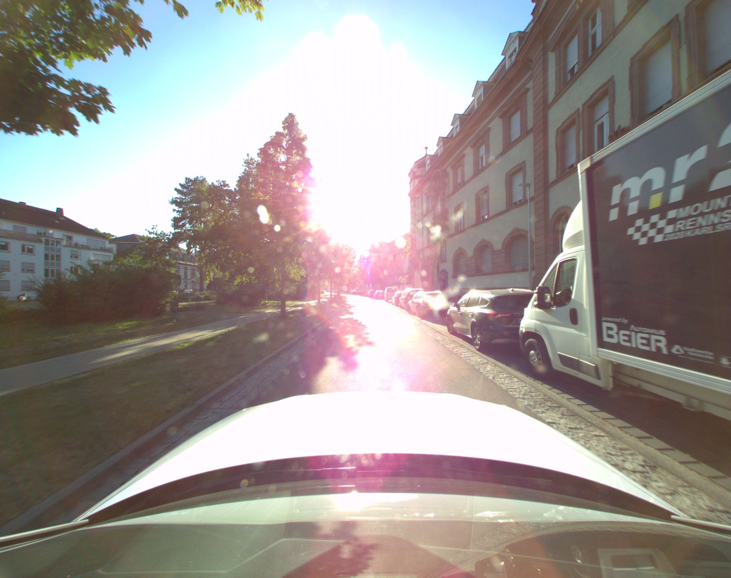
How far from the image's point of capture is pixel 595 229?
122 inches

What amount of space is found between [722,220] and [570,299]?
1.79m

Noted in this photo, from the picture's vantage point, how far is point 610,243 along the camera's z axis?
292 centimetres

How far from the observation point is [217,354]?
6074 mm

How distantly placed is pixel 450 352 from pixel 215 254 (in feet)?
85.2

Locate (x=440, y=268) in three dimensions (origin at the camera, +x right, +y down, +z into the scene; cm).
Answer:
(777, -209, 3060)

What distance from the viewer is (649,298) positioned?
2557 millimetres

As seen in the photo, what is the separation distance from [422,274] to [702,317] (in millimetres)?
32487

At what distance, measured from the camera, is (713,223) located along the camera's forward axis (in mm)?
2059

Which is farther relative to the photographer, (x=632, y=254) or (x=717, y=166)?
(x=632, y=254)

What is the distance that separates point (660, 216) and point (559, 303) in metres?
1.92

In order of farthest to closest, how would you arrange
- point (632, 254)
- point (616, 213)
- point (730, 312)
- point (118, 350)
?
point (118, 350) > point (616, 213) > point (632, 254) > point (730, 312)

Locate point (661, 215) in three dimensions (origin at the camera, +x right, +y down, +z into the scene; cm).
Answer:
(256, -63, 241)

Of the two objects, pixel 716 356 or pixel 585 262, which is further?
pixel 585 262

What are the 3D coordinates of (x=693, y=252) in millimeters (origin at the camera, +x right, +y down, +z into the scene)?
(2578, -275, 2181)

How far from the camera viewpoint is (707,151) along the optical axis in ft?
6.76

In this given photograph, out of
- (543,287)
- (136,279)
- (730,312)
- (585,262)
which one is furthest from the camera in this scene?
(136,279)

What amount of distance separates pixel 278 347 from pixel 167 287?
8932 mm

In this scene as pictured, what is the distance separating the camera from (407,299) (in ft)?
67.1

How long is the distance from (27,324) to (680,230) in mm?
14640

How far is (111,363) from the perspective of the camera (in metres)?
5.16

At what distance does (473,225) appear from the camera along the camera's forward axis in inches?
909

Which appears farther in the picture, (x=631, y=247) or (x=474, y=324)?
(x=474, y=324)
